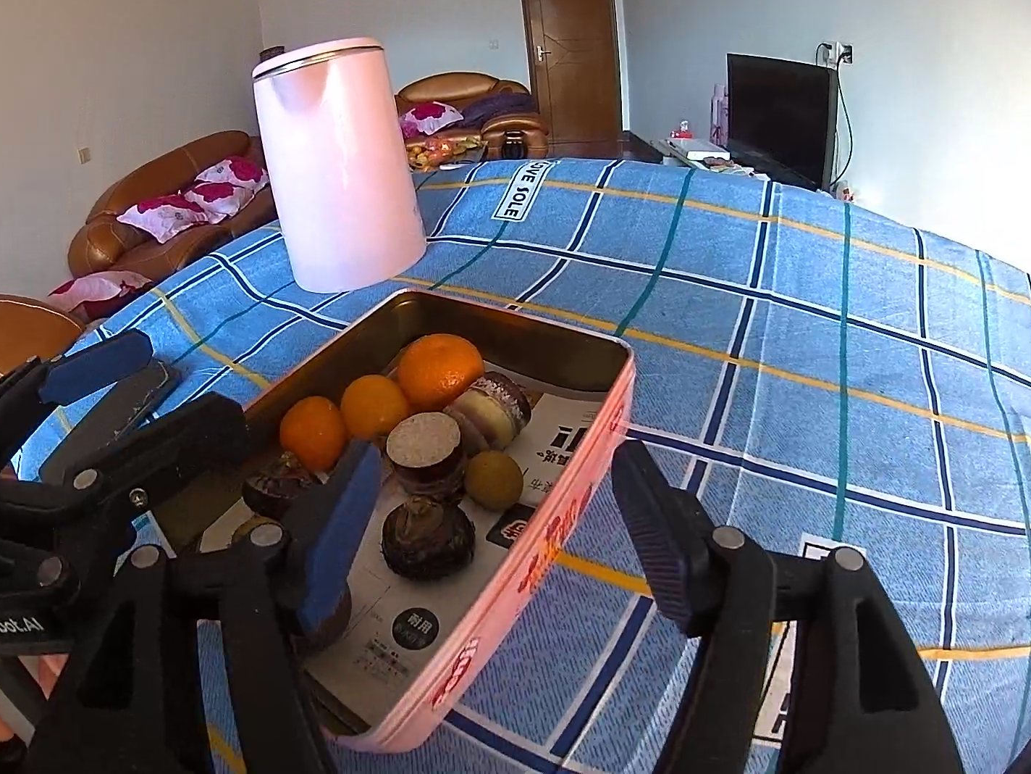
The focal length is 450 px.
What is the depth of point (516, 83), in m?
3.455
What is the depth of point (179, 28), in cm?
227.2
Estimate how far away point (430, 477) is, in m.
0.180
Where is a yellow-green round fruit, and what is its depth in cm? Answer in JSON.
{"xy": [494, 481], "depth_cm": 17.9}
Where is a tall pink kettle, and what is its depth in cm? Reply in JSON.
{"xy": [334, 147], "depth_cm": 32.0}
